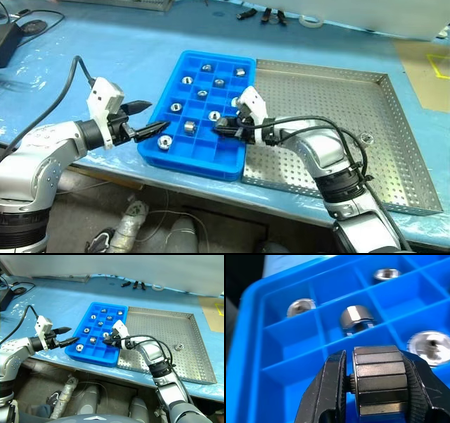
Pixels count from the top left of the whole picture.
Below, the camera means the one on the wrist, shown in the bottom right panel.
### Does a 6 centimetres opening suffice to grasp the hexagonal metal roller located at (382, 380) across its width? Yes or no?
Yes.

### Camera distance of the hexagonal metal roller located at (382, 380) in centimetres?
7.9

